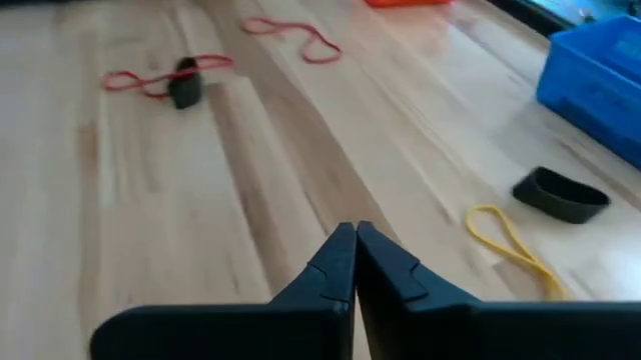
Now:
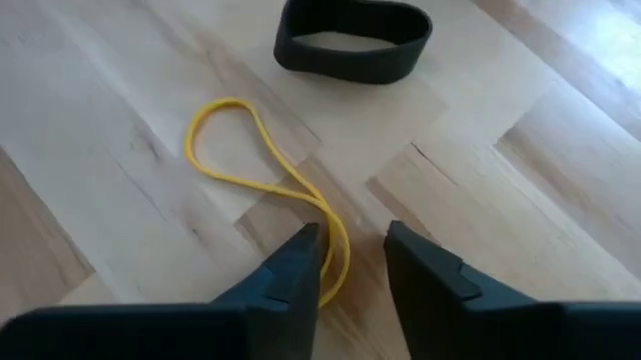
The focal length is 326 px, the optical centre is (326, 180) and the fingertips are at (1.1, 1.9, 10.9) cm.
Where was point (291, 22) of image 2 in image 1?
[533, 179]
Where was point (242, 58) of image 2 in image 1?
[493, 189]
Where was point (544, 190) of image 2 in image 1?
out of view
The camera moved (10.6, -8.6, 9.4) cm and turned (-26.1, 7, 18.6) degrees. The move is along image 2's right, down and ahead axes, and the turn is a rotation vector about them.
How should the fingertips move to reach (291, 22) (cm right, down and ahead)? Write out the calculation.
Match in image 1: (533, 179)
Lens distortion: small
With the camera's turn undone = (533, 179) rotated by (26.1, -7, -18.6) degrees = (471, -42)
Parallax in x = 471 - 291 = 180 px
Pixels from centre = 471 - 326 = 145 px
Depth = (focal length * move right - pixels from centre * move ahead) / parallax = (326 * 10.6 - 145 * 9.4) / 180 = (3455.6 - 1363) / 180 = 2092.6 / 180 = 11.6 cm
Right of the camera = (x - centre x) * depth / focal length = (291 - 326) * 11.6 / 326 = -1.2 cm
Down from the camera = (y - centre y) * depth / focal length = (22 - 180) * 11.6 / 326 = -5.6 cm
From the fingertips = (right, down, depth) - fingertips = (-1.2, -5.6, 11.6) - (1.1, 1.9, 10.9) = (-2.3, -7.5, 0.7) cm
If I closed now, would that point be between the fingertips? no
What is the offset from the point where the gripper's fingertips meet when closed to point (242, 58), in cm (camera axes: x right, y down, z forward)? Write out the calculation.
Match in image 1: (493, 189)
Lens distortion: small
With the camera's turn undone = (493, 189) rotated by (26.1, -7, -18.6) degrees = (432, -17)
Parallax in x = 432 - 242 = 190 px
Pixels from centre = 432 - 326 = 106 px
Depth = (focal length * move right - pixels from centre * move ahead) / parallax = (326 * 10.6 - 106 * 9.4) / 190 = (3455.6 - 996.4) / 190 = 2459.2 / 190 = 12.9 cm
Right of the camera = (x - centre x) * depth / focal length = (242 - 326) * 12.9 / 326 = -3.3 cm
Down from the camera = (y - centre y) * depth / focal length = (58 - 180) * 12.9 / 326 = -4.8 cm
From the fingertips = (right, down, depth) - fingertips = (-3.3, -4.8, 12.9) - (1.1, 1.9, 10.9) = (-4.4, -6.7, 2.0) cm
If I closed now, would that point be between the fingertips? no
